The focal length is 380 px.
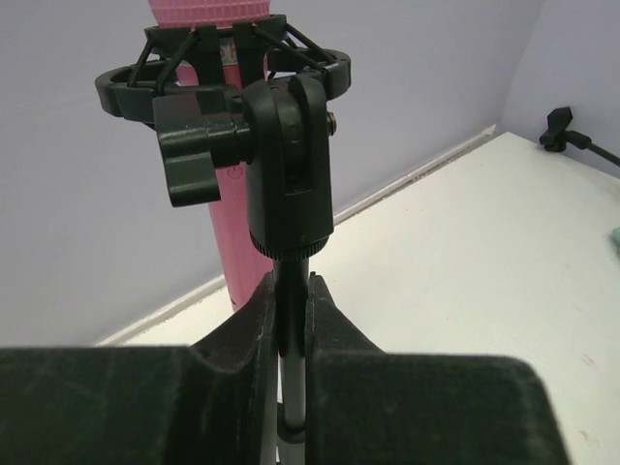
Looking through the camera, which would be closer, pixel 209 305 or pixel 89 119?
pixel 89 119

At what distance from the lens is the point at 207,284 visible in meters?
0.447

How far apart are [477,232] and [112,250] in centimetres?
45.2

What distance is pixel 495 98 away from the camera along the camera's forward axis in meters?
0.716

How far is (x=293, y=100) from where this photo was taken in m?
0.086

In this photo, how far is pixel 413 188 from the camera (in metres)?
0.600

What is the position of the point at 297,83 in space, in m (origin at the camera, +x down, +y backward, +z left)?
(-0.034, -0.085, 0.003)

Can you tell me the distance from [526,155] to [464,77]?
0.202 m

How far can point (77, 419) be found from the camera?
30mm

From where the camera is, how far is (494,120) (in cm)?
77.0

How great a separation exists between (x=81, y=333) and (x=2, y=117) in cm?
21.9

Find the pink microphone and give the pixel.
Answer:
(232,242)

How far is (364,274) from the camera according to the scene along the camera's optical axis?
1.524 feet

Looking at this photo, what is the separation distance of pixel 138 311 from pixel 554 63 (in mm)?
772

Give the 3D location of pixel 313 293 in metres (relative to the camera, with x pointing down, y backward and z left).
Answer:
(0.018, -0.120, 0.000)

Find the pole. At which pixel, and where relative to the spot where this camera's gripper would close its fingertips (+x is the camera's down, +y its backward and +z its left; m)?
(291, 291), offset (-0.003, 0.038, 0.000)

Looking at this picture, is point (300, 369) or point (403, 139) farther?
point (403, 139)

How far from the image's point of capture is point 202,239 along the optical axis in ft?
1.352

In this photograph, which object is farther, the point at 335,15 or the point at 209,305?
the point at 209,305
